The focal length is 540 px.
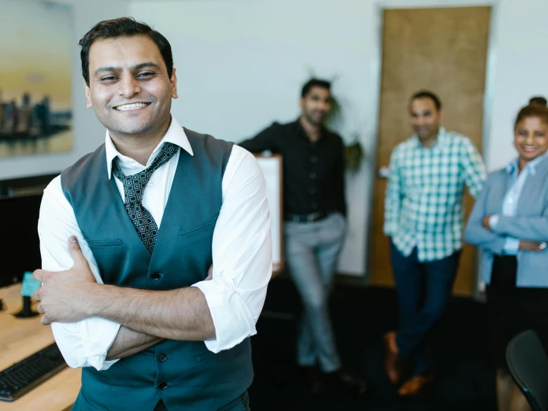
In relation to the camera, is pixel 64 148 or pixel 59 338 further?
pixel 64 148

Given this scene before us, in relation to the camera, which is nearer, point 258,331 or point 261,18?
point 258,331

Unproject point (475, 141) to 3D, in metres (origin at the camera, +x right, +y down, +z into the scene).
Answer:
(1.68, -0.54, 4.59)

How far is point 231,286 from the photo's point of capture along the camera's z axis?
4.05ft

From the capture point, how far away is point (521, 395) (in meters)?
2.30

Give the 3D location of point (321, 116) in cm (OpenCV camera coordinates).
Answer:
(28, -52, 318)

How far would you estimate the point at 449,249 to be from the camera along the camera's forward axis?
301cm

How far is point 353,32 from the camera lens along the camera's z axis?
476 cm

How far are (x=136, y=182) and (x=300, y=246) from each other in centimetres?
187

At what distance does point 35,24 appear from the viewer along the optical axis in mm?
4178

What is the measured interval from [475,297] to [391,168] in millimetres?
2067

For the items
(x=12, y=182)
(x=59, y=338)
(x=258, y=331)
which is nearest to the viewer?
(x=59, y=338)

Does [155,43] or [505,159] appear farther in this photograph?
[505,159]

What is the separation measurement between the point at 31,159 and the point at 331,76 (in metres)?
2.63

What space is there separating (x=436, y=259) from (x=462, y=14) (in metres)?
2.43

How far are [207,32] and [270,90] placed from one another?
864mm

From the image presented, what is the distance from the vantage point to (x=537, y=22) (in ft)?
14.1

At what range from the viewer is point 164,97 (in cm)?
130

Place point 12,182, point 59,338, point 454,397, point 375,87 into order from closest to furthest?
point 59,338 < point 12,182 < point 454,397 < point 375,87

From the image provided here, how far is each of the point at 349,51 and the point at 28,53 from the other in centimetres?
263

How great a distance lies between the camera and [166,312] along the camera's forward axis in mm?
1209

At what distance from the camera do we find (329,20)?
4.83 metres

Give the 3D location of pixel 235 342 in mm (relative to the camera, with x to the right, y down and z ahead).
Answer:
(-87, 311, 1233)
